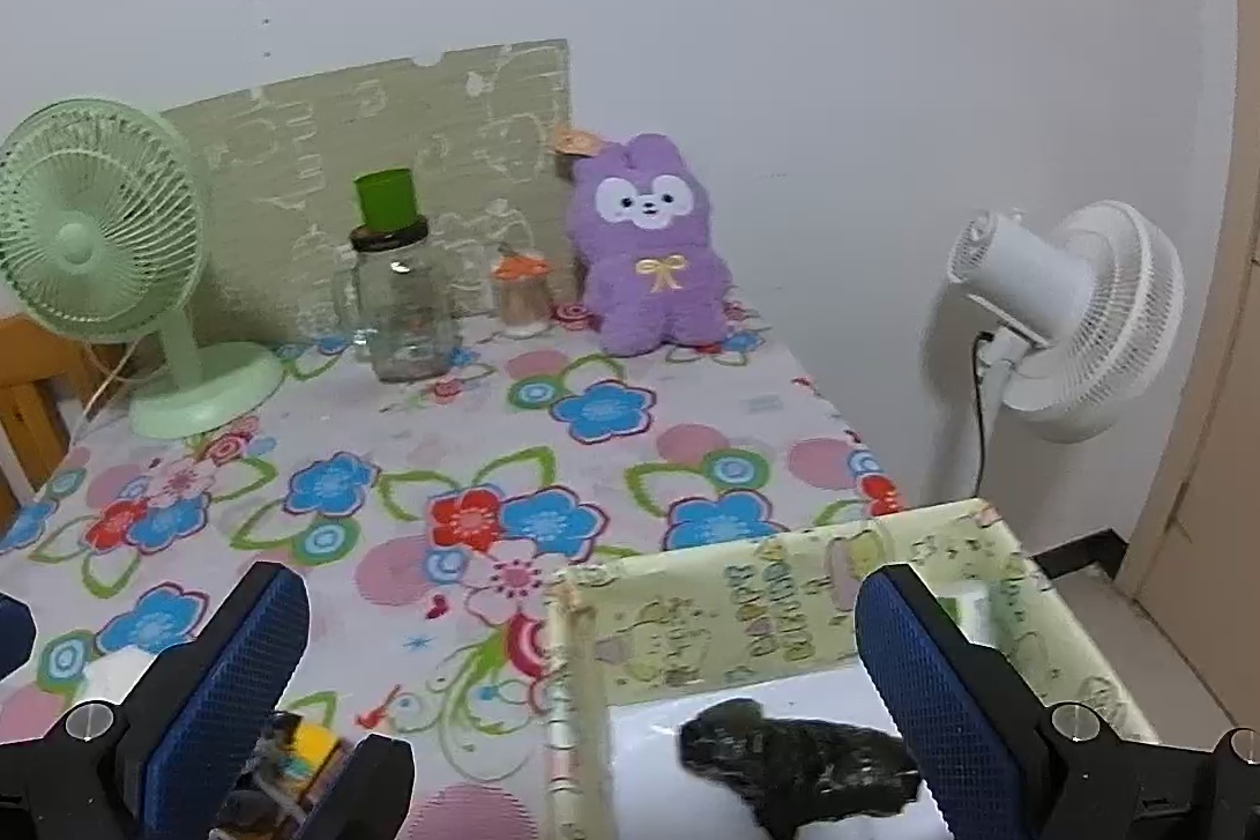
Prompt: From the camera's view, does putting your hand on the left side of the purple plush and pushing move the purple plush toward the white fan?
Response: yes

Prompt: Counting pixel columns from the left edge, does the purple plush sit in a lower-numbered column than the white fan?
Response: yes

